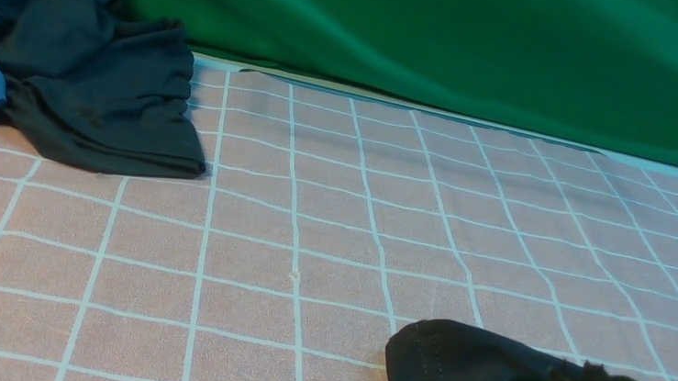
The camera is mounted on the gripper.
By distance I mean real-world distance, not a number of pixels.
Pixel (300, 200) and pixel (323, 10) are 215 millimetres apart.
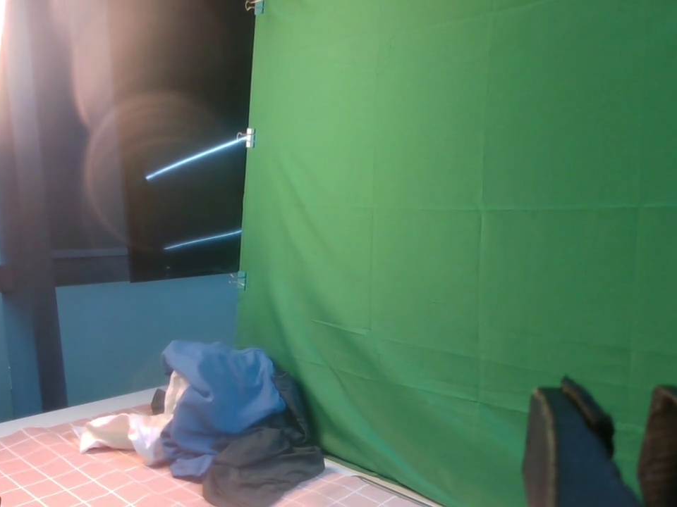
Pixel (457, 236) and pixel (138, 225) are 899 millimetres apart.
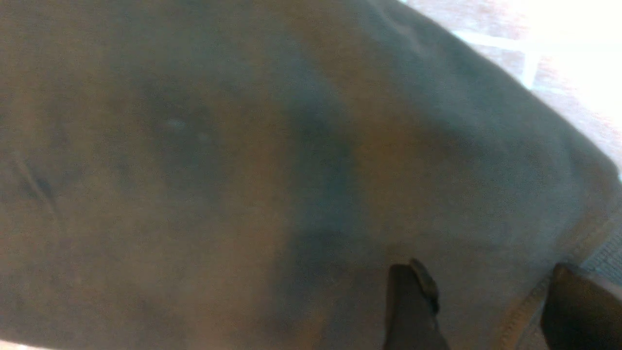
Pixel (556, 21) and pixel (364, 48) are 68 millimetres apart.
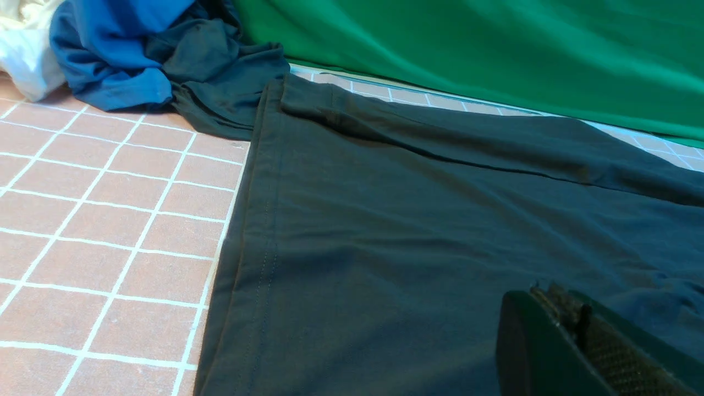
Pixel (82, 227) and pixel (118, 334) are 90 millimetres apart.
